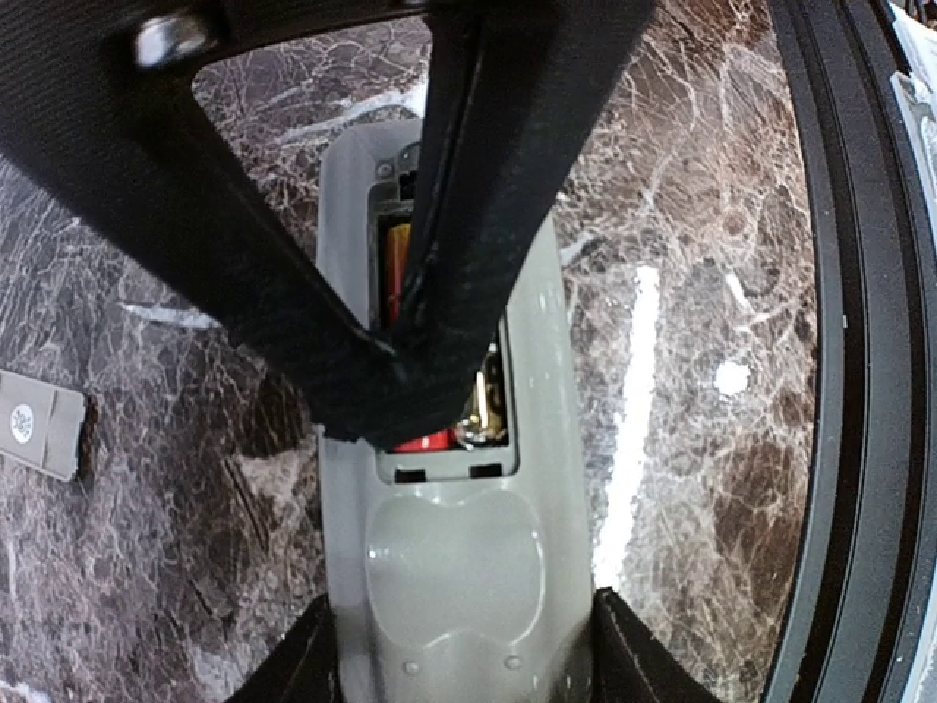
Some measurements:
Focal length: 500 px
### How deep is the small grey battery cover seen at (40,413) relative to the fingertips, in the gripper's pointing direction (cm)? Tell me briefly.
Around 2.5 cm forward.

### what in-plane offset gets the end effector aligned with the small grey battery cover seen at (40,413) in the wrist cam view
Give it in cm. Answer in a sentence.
That's 11.7 cm to the left and 2.9 cm up.

